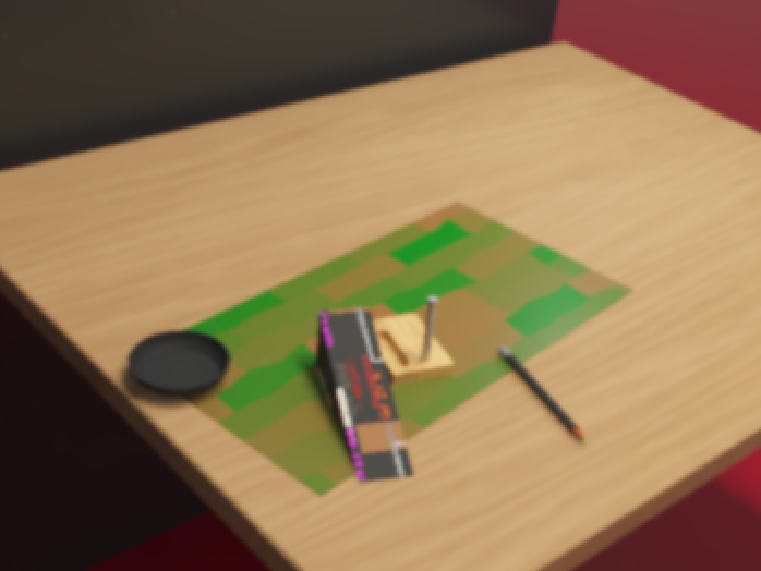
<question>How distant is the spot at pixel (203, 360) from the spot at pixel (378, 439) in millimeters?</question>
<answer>175</answer>
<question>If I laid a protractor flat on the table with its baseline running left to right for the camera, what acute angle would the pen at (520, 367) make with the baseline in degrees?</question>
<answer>65</answer>
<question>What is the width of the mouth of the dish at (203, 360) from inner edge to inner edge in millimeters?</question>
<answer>78</answer>
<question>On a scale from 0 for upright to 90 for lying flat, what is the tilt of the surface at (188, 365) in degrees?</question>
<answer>90</answer>
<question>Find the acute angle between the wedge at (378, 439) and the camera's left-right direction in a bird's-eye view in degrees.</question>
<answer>75</answer>
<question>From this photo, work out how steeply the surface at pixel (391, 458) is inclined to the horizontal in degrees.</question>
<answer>20</answer>
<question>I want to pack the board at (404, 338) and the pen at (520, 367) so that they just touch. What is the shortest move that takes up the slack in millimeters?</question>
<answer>53</answer>
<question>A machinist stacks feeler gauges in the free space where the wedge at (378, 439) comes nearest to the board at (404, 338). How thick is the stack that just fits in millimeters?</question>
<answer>9</answer>
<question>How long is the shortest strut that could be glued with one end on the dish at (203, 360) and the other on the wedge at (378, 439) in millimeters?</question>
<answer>73</answer>
